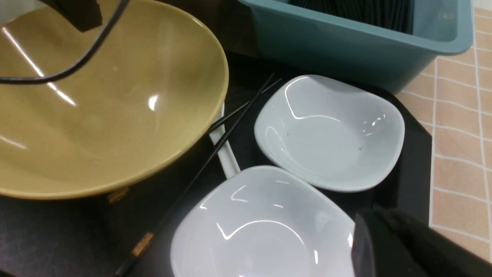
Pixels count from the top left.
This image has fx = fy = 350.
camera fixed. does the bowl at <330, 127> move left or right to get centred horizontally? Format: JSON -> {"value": "left"}
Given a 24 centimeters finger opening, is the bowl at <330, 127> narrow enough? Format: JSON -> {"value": true}
